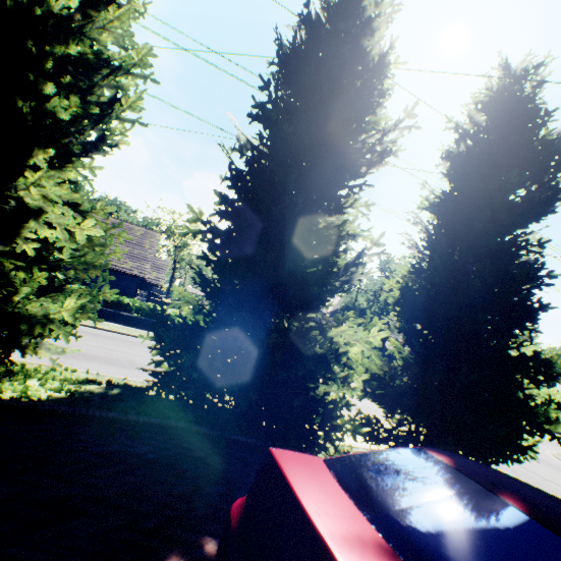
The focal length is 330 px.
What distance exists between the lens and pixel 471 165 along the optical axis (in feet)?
30.2

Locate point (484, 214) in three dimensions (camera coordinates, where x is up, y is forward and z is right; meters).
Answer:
(1.75, 8.73, 5.40)

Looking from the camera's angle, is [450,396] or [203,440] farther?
[450,396]

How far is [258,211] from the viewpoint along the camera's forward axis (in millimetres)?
6437

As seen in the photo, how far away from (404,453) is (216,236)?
516 centimetres

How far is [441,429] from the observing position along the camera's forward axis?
758cm

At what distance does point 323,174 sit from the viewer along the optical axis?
23.2 ft

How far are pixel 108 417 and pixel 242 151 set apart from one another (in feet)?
19.1

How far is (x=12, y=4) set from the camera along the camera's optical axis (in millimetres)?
4133

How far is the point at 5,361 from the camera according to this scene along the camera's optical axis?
5.65 m

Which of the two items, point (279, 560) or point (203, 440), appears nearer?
point (279, 560)

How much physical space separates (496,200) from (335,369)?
622cm

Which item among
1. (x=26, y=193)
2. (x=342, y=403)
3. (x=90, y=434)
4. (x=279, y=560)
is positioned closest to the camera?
(x=279, y=560)

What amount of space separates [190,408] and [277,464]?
416 centimetres

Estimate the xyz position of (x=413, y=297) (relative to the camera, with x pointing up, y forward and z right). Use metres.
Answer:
(-0.49, 9.22, 3.76)

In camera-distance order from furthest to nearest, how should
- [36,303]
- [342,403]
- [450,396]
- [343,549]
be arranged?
[450,396] > [342,403] > [36,303] > [343,549]

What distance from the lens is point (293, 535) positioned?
5.06ft

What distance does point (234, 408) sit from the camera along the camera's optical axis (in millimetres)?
6708

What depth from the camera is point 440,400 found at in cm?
783

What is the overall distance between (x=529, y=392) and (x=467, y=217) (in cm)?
484

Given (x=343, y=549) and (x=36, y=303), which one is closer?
(x=343, y=549)

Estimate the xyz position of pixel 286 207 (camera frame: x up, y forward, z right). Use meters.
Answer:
(1.33, 5.95, 0.11)

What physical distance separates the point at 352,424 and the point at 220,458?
5.12 meters
